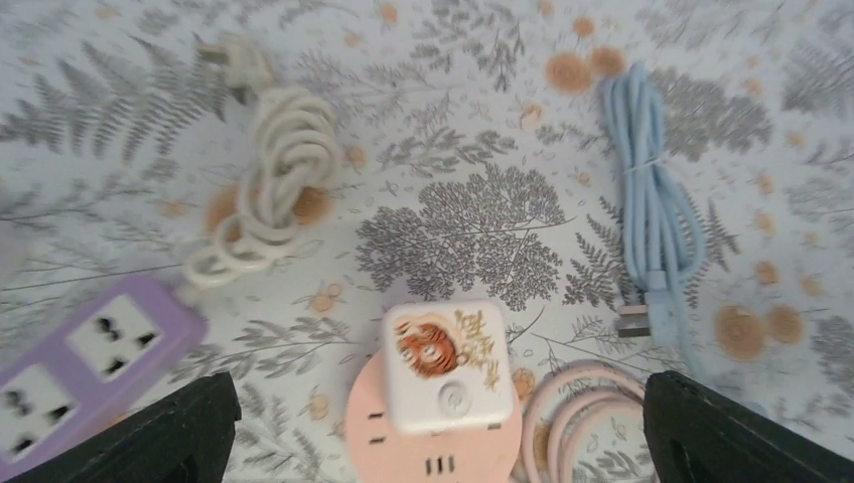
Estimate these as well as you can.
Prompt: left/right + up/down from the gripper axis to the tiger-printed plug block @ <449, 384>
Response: right: 0.6 centimetres, down: 6.7 centimetres

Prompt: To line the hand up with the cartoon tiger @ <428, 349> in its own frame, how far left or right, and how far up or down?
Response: left: 0.3 centimetres, down: 5.4 centimetres

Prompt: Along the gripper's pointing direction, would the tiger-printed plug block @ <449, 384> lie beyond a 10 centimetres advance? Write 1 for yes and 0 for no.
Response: 0

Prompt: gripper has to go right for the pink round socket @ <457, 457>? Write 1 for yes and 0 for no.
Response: 1

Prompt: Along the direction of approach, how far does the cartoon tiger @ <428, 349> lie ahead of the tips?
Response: 8.3 centimetres

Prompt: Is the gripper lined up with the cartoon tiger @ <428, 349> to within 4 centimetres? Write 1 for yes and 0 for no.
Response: 0

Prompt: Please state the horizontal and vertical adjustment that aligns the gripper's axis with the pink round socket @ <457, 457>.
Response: right: 1.3 centimetres, down: 13.7 centimetres

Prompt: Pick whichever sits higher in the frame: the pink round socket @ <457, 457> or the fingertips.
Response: the fingertips

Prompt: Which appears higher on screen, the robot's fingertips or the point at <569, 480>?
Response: the robot's fingertips

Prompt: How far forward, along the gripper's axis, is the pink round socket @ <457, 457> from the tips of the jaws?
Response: 9.4 centimetres

